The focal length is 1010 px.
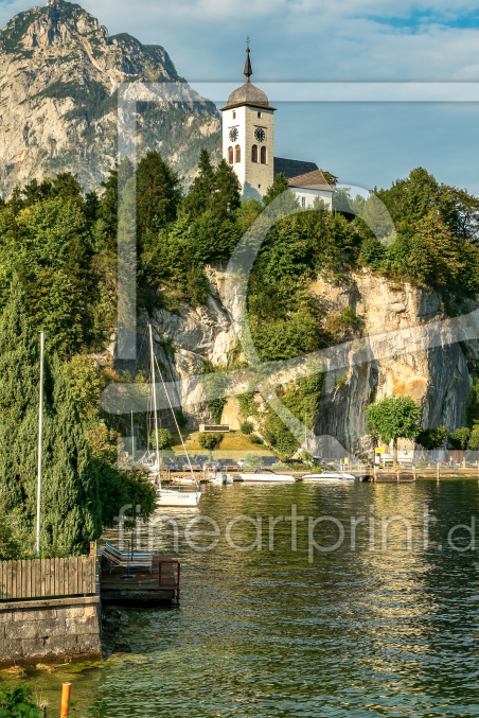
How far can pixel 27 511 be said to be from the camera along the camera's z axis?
110 ft

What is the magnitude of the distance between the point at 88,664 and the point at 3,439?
8036 mm

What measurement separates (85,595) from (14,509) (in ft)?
14.3

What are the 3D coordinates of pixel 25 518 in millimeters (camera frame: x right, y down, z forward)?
(-6875, 5147, 33347)

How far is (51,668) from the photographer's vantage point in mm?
29149

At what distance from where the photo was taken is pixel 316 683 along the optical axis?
28.4m

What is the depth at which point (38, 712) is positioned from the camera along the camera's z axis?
1297 centimetres

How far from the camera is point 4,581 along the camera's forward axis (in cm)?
2936

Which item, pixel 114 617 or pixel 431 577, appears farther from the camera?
pixel 431 577

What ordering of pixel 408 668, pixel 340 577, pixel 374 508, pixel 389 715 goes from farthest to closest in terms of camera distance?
pixel 374 508 → pixel 340 577 → pixel 408 668 → pixel 389 715

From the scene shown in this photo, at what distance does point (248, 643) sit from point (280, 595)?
8285 millimetres

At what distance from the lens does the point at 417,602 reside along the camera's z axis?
40141 millimetres

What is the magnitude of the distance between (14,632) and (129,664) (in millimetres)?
3561

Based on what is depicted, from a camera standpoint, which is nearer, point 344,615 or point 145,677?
point 145,677

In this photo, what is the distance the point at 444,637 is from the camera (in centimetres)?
3425

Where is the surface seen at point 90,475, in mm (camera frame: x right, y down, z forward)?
(-5193, 4097, 35947)

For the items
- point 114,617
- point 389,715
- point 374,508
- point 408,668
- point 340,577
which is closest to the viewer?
point 389,715

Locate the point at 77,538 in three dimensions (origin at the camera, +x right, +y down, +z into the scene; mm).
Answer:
(-5242, 5851, 33539)

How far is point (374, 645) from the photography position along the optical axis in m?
33.0

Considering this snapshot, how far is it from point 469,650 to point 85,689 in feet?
41.5

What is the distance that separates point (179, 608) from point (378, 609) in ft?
24.9

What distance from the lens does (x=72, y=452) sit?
112 ft

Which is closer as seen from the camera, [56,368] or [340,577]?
[56,368]
